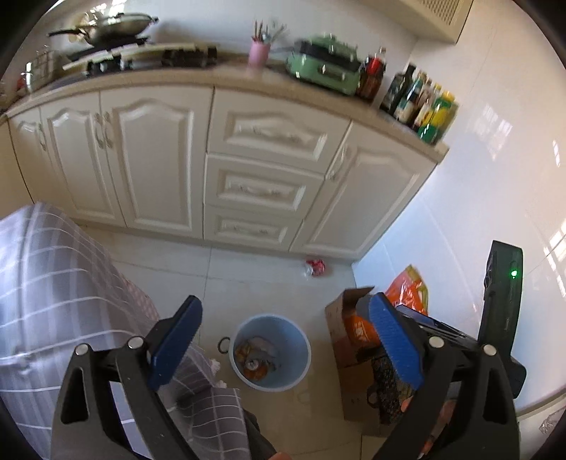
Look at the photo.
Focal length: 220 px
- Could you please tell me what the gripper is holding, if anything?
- Nothing that can be seen
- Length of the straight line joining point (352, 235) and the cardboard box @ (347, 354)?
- Roughly 0.533 m
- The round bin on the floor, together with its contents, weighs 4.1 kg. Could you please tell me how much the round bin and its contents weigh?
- 4.1 kg
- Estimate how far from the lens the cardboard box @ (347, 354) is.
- Roughly 0.751 m
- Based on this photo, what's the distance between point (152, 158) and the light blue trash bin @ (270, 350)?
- Roughly 0.828 m
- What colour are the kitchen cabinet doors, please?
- The cabinet doors are cream-white.
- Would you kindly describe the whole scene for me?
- This is a kitchen with a row of panelled cabinets and drawers beneath a long countertop, where a wok sits on a stove and bottles stand at the far end. On the tiled floor there are a round bin with some waste inside and a cardboard box. A table covered with a checked cloth is on the left, and dark gripper parts are visible in the foreground.
